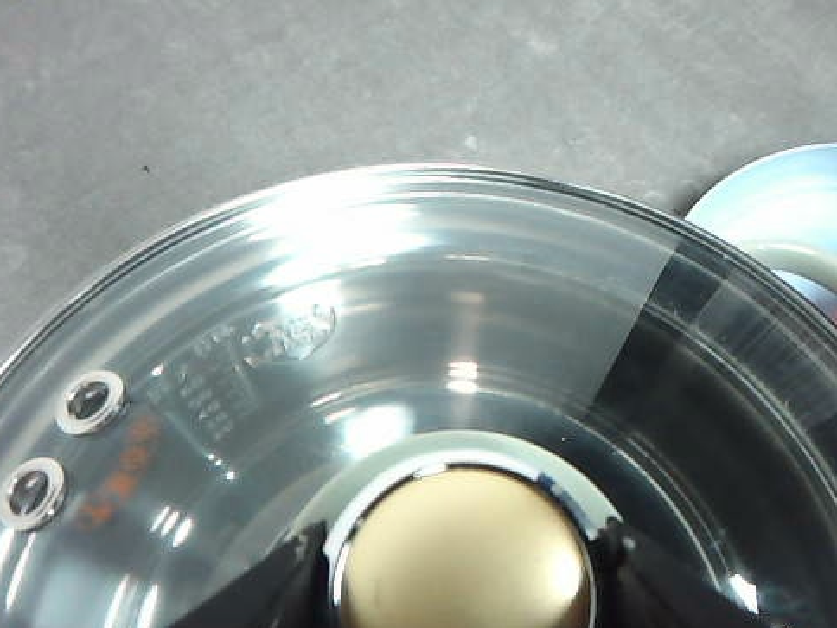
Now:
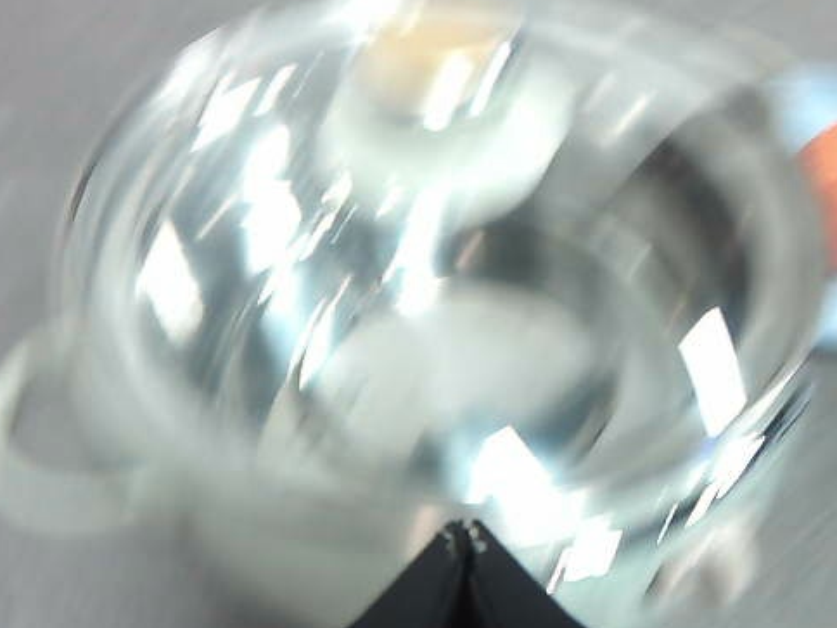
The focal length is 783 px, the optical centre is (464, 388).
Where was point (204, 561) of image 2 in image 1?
out of view
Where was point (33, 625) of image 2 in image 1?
out of view
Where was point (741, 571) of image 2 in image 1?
out of view
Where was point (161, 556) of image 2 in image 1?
out of view
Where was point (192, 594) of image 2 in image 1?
out of view
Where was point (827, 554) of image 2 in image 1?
out of view
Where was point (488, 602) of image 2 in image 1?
on the gripper
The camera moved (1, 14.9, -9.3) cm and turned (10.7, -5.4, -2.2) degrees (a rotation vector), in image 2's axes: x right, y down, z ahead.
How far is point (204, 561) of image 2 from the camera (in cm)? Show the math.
Same point in image 1: out of view, so can't triangulate
Estimated depth ~ 33.2 cm
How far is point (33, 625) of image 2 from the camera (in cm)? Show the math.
Same point in image 1: out of view, so can't triangulate
Estimated depth ~ 31.9 cm
